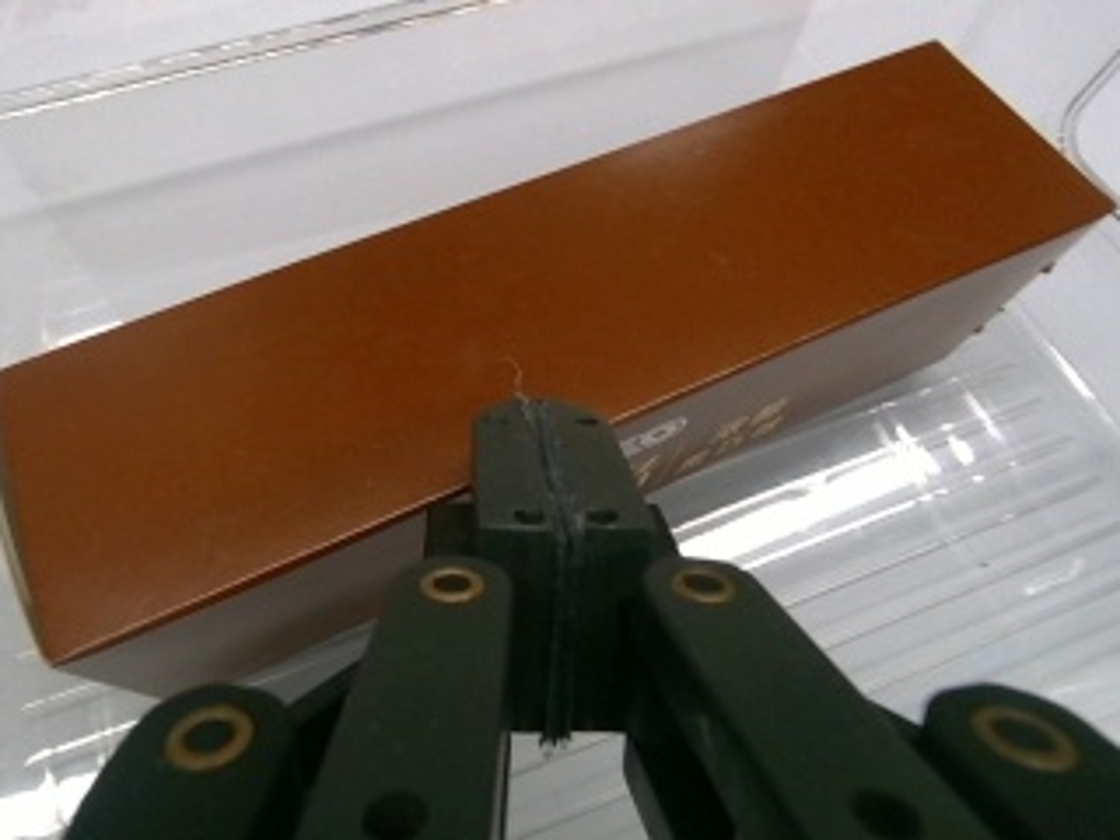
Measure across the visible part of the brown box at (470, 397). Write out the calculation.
Actual span: about 17.7 cm
Edges: (8, 563), (1078, 179)
Span in the image = sqrt((1078 - 8)^2 + (563 - 179)^2) = 1137 px
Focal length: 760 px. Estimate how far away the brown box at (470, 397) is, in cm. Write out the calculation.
Distance from the camera = focal length * actual span / span in the image = 760 * 17.7 / 1137 = 11.8 cm
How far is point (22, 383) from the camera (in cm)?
10.7
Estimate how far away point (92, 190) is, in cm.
20.9
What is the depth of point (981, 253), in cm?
12.2
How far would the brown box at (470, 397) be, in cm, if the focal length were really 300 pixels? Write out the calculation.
Distance from the camera = focal length * actual span / span in the image = 300 * 17.7 / 1137 = 4.7 cm
